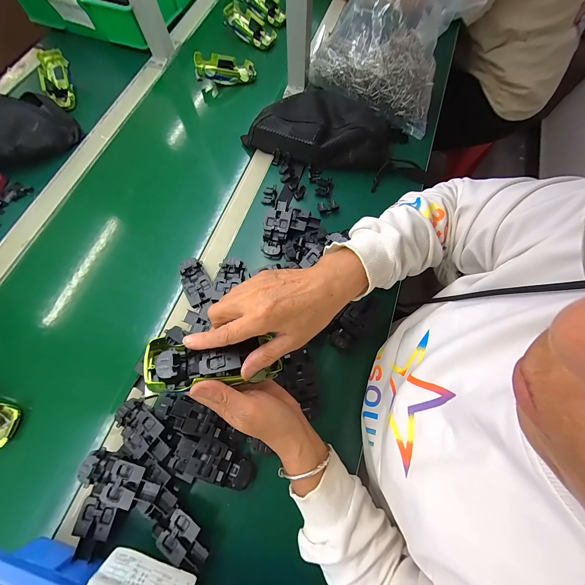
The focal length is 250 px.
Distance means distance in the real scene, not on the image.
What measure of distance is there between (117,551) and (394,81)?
0.828 metres

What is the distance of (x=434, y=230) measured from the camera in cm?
28.7

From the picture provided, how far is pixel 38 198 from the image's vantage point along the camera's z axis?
49.9 centimetres

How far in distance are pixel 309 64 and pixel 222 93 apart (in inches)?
8.47

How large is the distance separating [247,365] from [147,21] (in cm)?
79.6

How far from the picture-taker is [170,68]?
65.3 cm

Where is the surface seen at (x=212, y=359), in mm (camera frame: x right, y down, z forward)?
(-77, 65, 248)

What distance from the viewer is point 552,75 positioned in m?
0.763

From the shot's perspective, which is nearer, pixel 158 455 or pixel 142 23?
pixel 158 455

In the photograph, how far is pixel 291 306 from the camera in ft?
0.766

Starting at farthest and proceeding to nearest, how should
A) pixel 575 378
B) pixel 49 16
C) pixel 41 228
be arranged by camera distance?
pixel 49 16, pixel 41 228, pixel 575 378

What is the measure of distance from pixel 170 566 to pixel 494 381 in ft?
1.304

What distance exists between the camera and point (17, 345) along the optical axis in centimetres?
41.0

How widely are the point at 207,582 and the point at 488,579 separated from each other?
324mm

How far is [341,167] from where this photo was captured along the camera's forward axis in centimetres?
49.3

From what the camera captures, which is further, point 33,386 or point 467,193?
point 33,386

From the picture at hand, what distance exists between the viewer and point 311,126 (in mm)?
467

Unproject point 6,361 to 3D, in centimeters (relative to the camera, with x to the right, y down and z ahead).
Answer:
(-44.9, 10.8, 40.0)

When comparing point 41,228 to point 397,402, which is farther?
point 41,228

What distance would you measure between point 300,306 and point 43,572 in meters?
0.374

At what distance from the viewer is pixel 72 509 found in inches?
14.26

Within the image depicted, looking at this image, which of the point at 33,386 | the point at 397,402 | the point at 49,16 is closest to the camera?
the point at 397,402

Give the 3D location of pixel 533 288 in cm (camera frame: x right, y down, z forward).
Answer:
(19.5, -0.3, 20.7)
